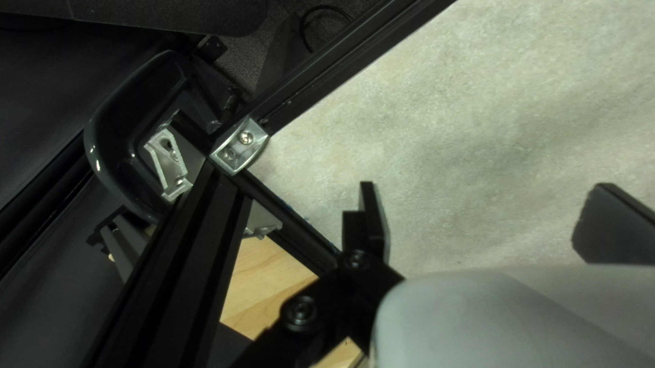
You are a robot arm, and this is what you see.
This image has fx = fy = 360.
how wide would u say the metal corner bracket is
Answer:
The metal corner bracket has a width of 0.8 inches.
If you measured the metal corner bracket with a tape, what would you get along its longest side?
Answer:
The object referred to as the metal corner bracket is roughly 1.4 inches long.
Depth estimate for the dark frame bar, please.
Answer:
The z-distance from the camera to the dark frame bar is 6.4 inches.
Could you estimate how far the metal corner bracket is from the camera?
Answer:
The camera is separated from the metal corner bracket by 8.9 inches.
